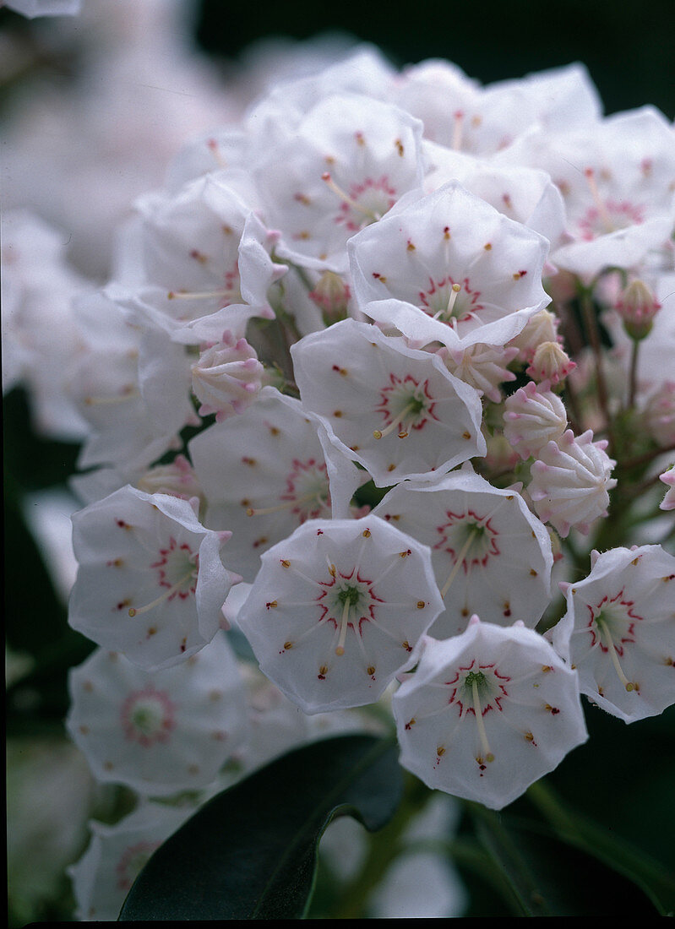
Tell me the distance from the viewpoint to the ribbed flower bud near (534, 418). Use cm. Around 14.9 centimeters
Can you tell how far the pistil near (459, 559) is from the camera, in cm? Around 15.4 centimeters
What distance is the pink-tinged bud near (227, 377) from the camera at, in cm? Around 15.3 centimeters
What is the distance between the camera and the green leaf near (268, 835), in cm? Around 16.6 centimeters
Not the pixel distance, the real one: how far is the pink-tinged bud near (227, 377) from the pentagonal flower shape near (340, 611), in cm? Around 2.9 centimeters
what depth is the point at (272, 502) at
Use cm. Around 16.2 centimeters
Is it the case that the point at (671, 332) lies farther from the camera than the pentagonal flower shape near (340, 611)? Yep
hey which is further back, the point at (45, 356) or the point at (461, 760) The point at (45, 356)
